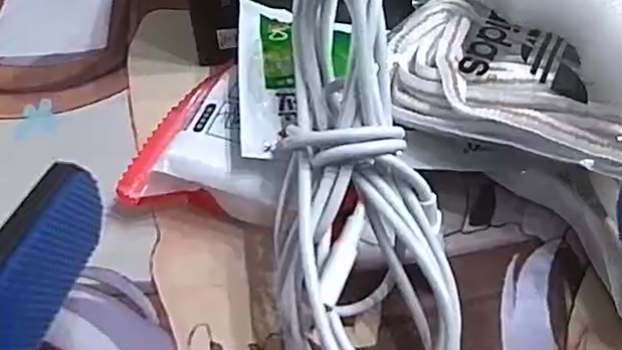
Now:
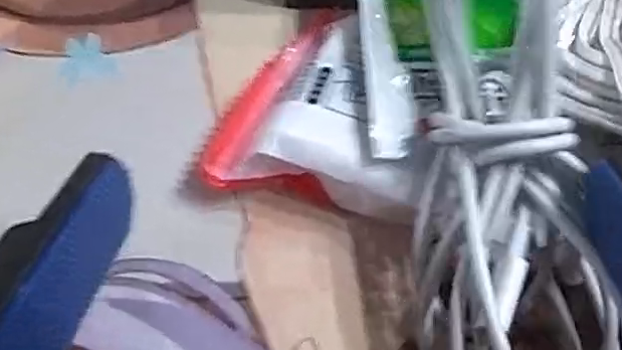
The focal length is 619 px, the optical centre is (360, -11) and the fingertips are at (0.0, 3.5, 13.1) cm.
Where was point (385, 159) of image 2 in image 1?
[247, 167]
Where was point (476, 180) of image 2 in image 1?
[312, 180]
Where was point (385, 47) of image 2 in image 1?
[256, 81]
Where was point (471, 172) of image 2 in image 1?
[308, 174]
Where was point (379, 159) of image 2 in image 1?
[243, 168]
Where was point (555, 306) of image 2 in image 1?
[405, 294]
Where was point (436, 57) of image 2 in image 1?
[296, 85]
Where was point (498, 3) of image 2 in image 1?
[344, 39]
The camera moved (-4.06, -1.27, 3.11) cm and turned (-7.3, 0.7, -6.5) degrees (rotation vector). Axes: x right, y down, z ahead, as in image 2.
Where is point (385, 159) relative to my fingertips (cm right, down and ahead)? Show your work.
In image 1: (247, 167)
Lens distortion: small
With the camera's turn undone = (247, 167) rotated by (7.3, -0.7, 6.5) degrees = (228, 71)
Parallax in x = 228 - 385 = -157 px
Pixels from centre = 228 - 360 = -132 px
Depth = (focal length * move right - pixels from centre * move ahead) / parallax = (619 * (-4.06) - (-132) * 3.11) / (-157) = (-2513.14 - (-410.52)) / (-157) = -2102.62 / (-157) = 13.4 cm
Right of the camera = (x - centre x) * depth / focal length = (385 - 360) * 13.4 / 619 = 0.5 cm
Down from the camera = (y - centre y) * depth / focal length = (159 - (-11)) * 13.4 / 619 = 3.7 cm
From the fingertips = (right, down, depth) - fingertips = (0.5, 3.7, 13.4) - (0.0, 3.5, 13.1) = (0.5, 0.2, 0.3) cm
Would the fingertips close on that exact spot? yes
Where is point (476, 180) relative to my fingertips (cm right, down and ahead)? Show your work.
In image 1: (312, 180)
Lens distortion: small
With the camera's turn undone = (312, 180) rotated by (7.3, -0.7, 6.5) degrees = (290, 90)
Parallax in x = 290 - 476 = -186 px
Pixels from centre = 290 - 360 = -70 px
Depth = (focal length * move right - pixels from centre * move ahead) / parallax = (619 * (-4.06) - (-70) * 3.11) / (-186) = (-2513.14 - (-217.7)) / (-186) = -2295.44 / (-186) = 12.3 cm
Right of the camera: about 2.4 cm
Down from the camera: about 4.0 cm
From the fingertips = (right, down, depth) - fingertips = (2.4, 4.0, 12.3) - (0.0, 3.5, 13.1) = (2.4, 0.5, -0.8) cm
Would the fingertips close on that exact spot? maybe
